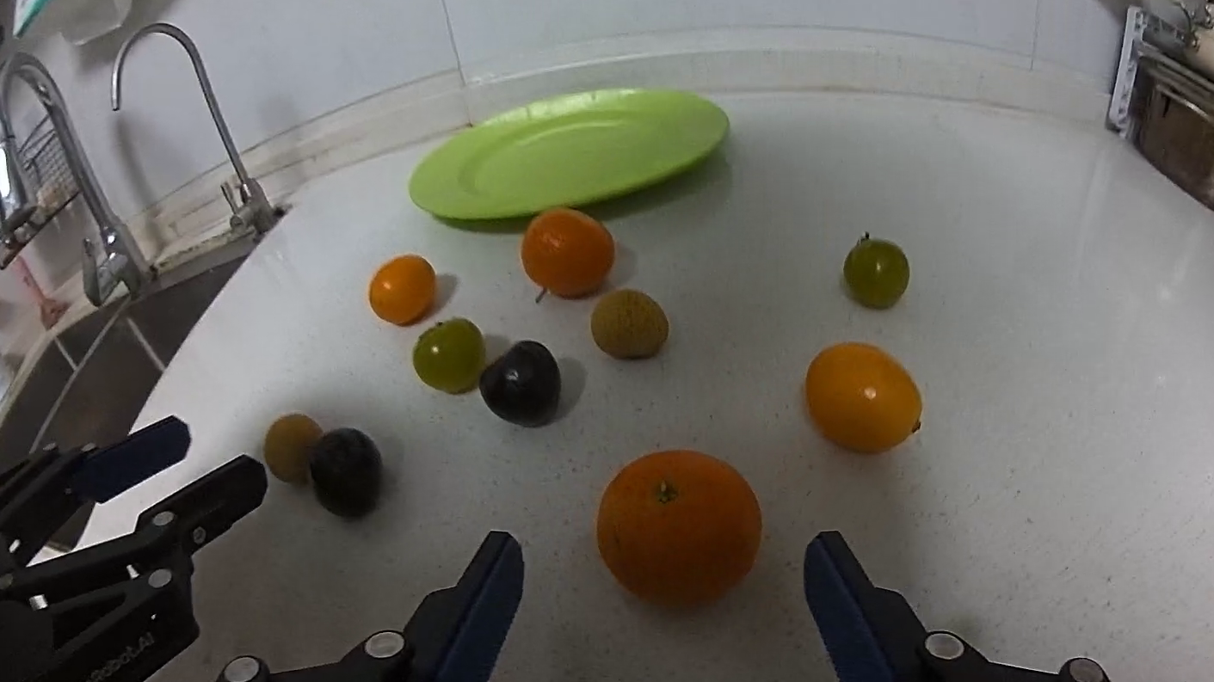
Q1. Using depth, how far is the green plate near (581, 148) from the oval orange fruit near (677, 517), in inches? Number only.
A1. 12.2

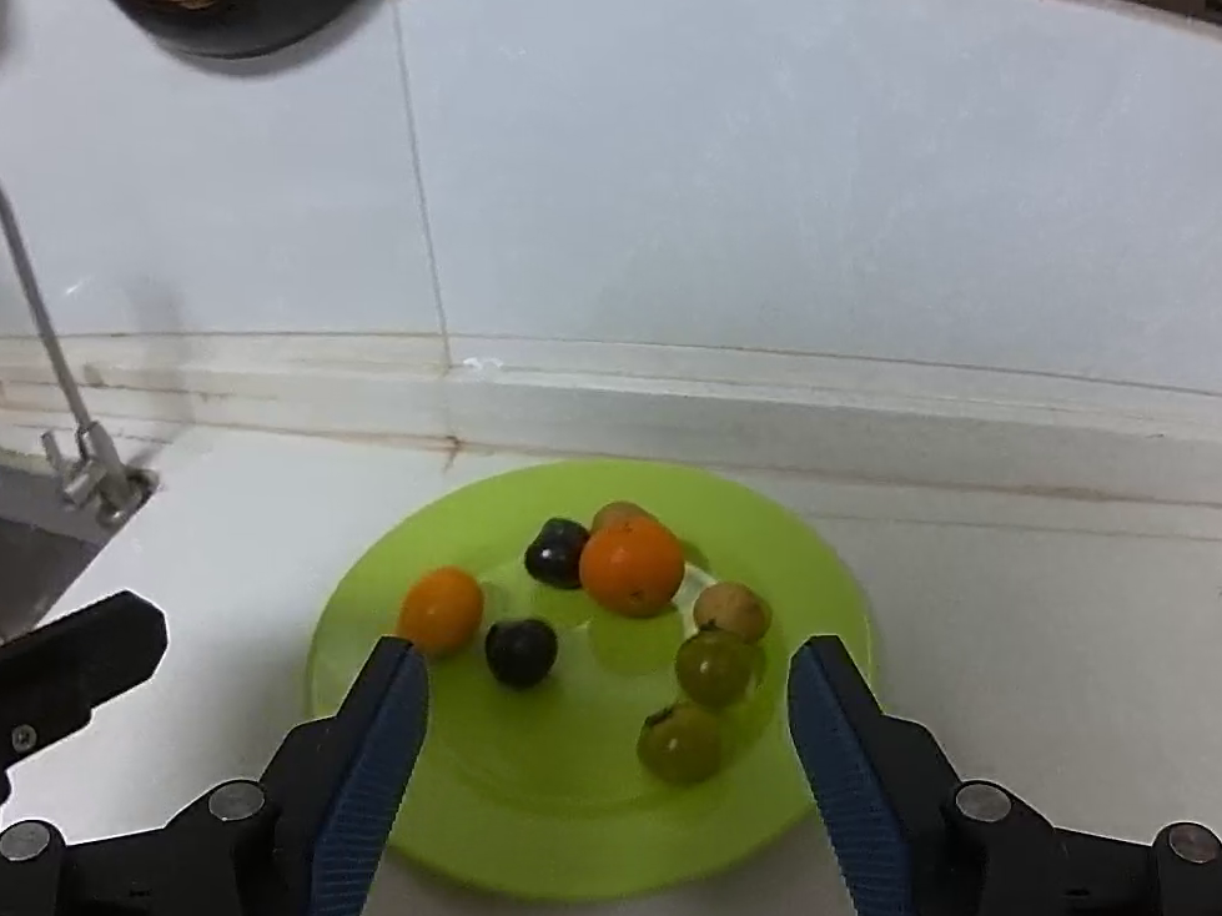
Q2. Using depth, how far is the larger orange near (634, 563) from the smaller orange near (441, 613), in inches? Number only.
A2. 3.0

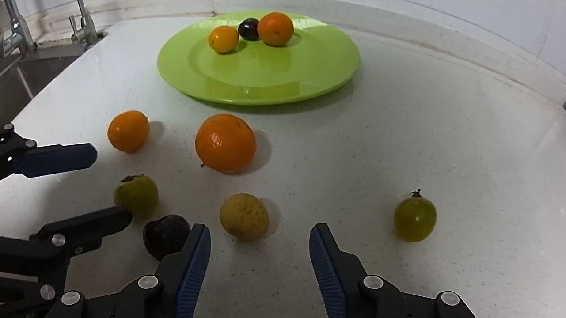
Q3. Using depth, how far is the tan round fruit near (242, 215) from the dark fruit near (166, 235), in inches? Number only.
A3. 1.6

